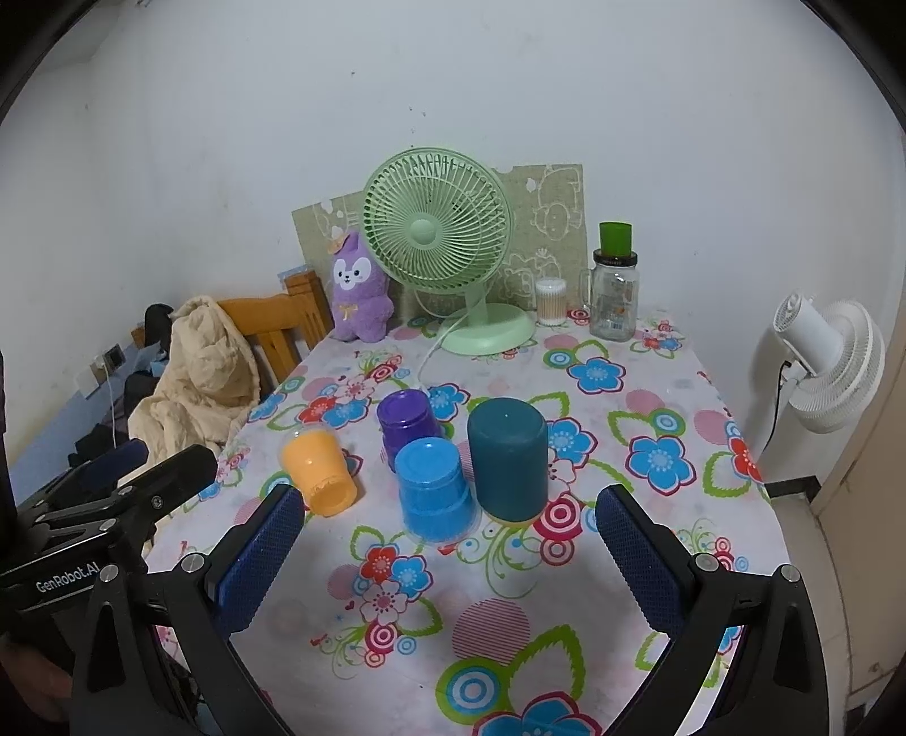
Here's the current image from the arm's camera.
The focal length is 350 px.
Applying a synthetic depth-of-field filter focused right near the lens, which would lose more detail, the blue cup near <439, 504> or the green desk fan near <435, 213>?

the green desk fan

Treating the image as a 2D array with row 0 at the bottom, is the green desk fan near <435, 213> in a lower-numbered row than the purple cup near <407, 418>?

no

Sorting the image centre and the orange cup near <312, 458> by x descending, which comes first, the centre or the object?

the centre

